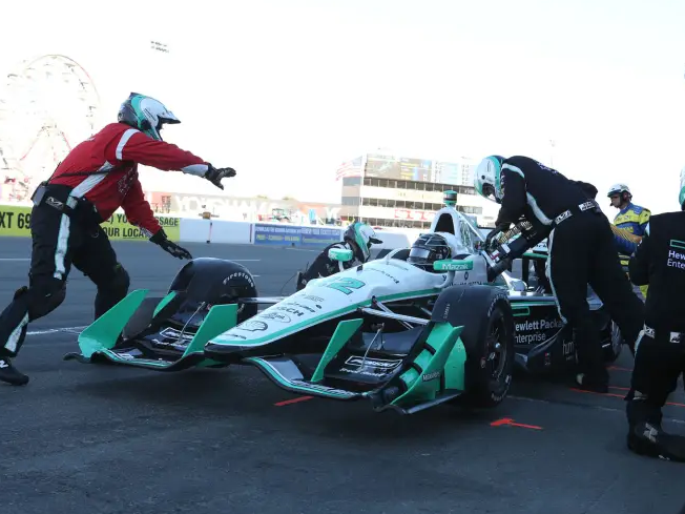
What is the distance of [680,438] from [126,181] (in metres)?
3.78

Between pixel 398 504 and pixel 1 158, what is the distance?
5744 centimetres

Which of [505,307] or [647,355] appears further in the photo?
[505,307]

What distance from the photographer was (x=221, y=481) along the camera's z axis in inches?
133

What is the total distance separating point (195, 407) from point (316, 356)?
2.54 feet

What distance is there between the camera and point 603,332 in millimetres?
7147

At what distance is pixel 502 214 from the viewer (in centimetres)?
636

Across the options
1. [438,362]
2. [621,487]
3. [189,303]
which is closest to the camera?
[621,487]

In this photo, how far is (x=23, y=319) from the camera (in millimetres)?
4986

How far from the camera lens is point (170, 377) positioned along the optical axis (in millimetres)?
5578

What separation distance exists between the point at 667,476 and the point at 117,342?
341cm

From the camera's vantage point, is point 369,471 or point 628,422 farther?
point 628,422

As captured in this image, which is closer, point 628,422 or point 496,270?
point 628,422

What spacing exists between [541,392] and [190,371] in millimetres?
2546

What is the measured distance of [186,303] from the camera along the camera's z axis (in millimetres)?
5843

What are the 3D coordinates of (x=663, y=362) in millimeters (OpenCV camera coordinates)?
(1648, 540, 4166)

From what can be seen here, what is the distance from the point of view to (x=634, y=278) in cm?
445

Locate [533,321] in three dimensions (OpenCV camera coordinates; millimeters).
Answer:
(1454, 489, 6165)

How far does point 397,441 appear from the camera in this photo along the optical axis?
4201 mm

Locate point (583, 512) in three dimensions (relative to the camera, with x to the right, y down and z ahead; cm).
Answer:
(97, 102, 324)

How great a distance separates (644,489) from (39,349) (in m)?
4.64

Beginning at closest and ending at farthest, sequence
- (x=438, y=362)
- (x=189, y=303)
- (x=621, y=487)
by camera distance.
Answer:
(x=621, y=487), (x=438, y=362), (x=189, y=303)

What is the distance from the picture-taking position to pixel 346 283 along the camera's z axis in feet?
17.5
